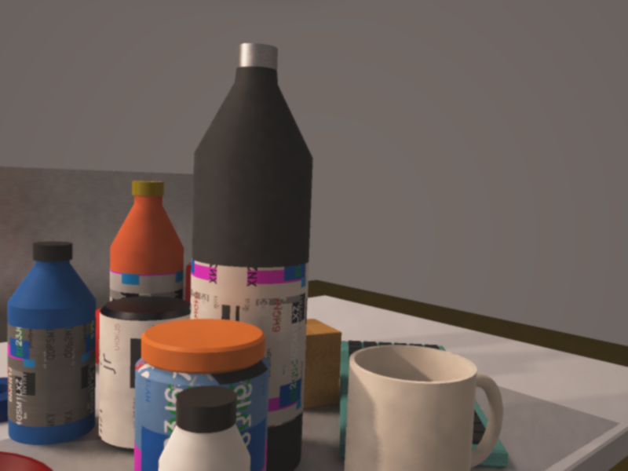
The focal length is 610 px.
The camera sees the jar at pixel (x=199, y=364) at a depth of 34.2 centimeters.
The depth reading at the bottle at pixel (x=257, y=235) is 41.6 centimeters.
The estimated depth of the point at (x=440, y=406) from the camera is 36.5 centimeters.
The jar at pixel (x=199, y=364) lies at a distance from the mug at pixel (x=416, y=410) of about 13.1 centimeters.
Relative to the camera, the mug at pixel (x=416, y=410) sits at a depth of 36.4 centimeters.
